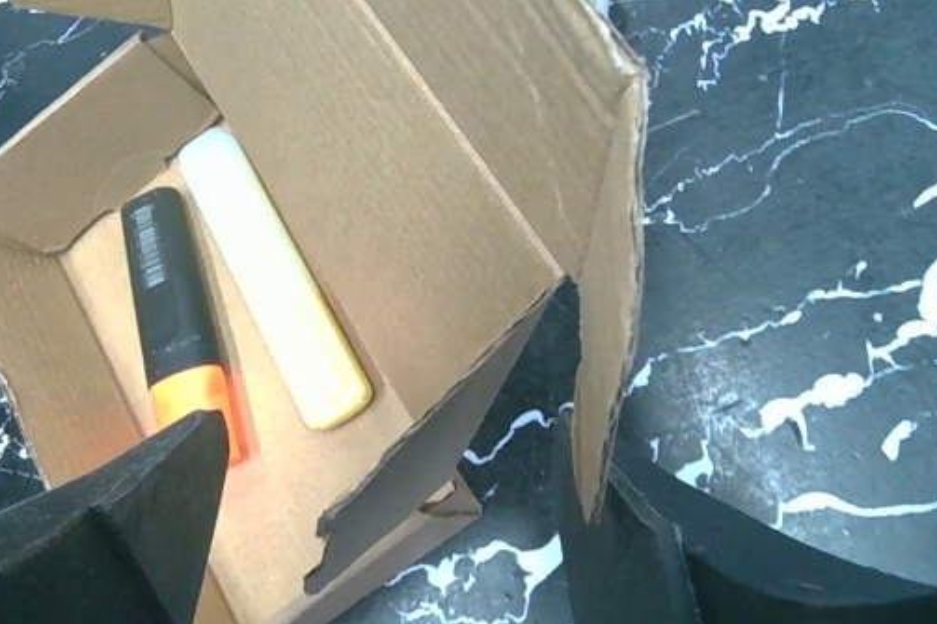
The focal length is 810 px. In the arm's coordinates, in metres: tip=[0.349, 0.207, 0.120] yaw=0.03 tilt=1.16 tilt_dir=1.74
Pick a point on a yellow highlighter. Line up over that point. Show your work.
Yellow highlighter: at (300, 334)
Where the gripper would land: (503, 478)
Gap right in the picture ≈ -0.060 m
Gap up in the picture ≈ 0.047 m
Picture right, in the arm's axes = (cos(yaw), sin(yaw)) = (cos(0.03), sin(0.03)) = (1.000, 0.030)
Picture up, in the arm's axes = (-sin(yaw), cos(yaw)) = (-0.030, 1.000)
Move = gap right × picture right + gap up × picture up = -0.060 × (1.000, 0.030) + 0.047 × (-0.030, 1.000) = (-0.061, 0.045) m
New position = tip + move = (0.349, 0.207) + (-0.061, 0.045) = (0.288, 0.252) m
Distance to move = √((-0.061)² + 0.045²) = 0.076 m
Already lined up (within 0.02 m)? 0.076 ≥ 0.02, so no
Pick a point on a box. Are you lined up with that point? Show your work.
Box: at (399, 54)
Where the gripper would land: (503, 478)
Gap right in the picture ≈ 0.011 m, ignoring height (the point only appears left of the landing spot because of the viewpoint)
Gap up in the picture ≈ 0.064 m
Picture right, in the arm's axes = (cos(yaw), sin(yaw)) = (cos(0.03), sin(0.03)) = (1.000, 0.030)
Picture up, in the arm's axes = (-sin(yaw), cos(yaw)) = (-0.030, 1.000)
Move = gap right × picture right + gap up × picture up = 0.011 × (1.000, 0.030) + 0.064 × (-0.030, 1.000) = (0.009, 0.064) m
New position = tip + move = (0.349, 0.207) + (0.009, 0.064) = (0.358, 0.271) m
Distance to move = √(0.009² + 0.064²) = 0.065 m
Lined up (within 0.02 m)? 0.065 ≥ 0.02, so no
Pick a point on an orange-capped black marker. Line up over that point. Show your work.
Orange-capped black marker: at (185, 373)
Where the gripper would land: (503, 478)
Gap right in the picture ≈ -0.102 m
Gap up in the picture ≈ 0.037 m
Picture right, in the arm's axes = (cos(yaw), sin(yaw)) = (cos(0.03), sin(0.03)) = (1.000, 0.030)
Picture up, in the arm's axes = (-sin(yaw), cos(yaw)) = (-0.030, 1.000)
Move = gap right × picture right + gap up × picture up = -0.102 × (1.000, 0.030) + 0.037 × (-0.030, 1.000) = (-0.103, 0.034) m
New position = tip + move = (0.349, 0.207) + (-0.103, 0.034) = (0.246, 0.241) m
Distance to move = √((-0.103)² + 0.034²) = 0.108 m
Already lined up (within 0.02 m)? 0.108 ≥ 0.02, so no
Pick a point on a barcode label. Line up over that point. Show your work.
Barcode label: at (153, 265)
Where the gripper would land: (503, 478)
Gap right in the picture ≈ -0.116 m
Gap up in the picture ≈ 0.076 m
Picture right, in the arm's axes = (cos(yaw), sin(yaw)) = (cos(0.03), sin(0.03)) = (1.000, 0.030)
Picture up, in the arm's axes = (-sin(yaw), cos(yaw)) = (-0.030, 1.000)
Move = gap right × picture right + gap up × picture up = -0.116 × (1.000, 0.030) + 0.076 × (-0.030, 1.000) = (-0.118, 0.073) m
New position = tip + move = (0.349, 0.207) + (-0.118, 0.073) = (0.231, 0.280) m
Distance to move = √((-0.118)² + 0.073²) = 0.139 m
Already lined up (within 0.02 m)? 0.139 ≥ 0.02, so no
